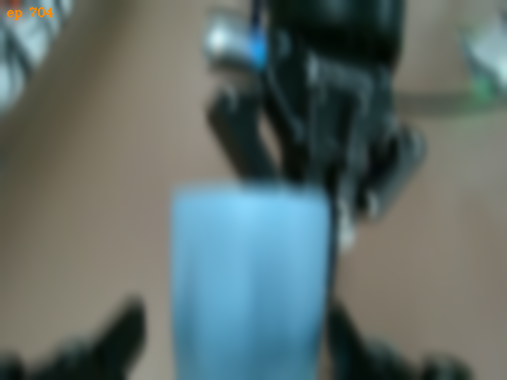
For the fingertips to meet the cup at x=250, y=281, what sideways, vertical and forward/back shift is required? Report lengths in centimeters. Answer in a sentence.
It's 0.8 cm to the right, 3.5 cm up and 5.2 cm back.

